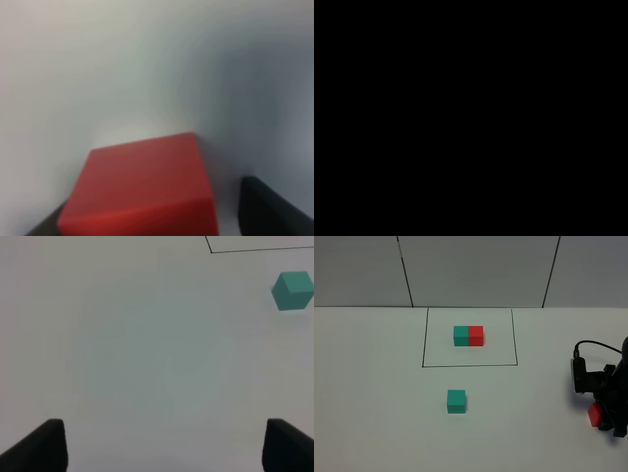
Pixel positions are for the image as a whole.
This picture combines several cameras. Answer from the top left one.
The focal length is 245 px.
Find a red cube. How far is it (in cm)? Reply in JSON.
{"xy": [140, 188], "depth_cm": 7.6}
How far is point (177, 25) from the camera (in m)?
0.085
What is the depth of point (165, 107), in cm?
9.6
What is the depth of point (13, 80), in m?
0.090
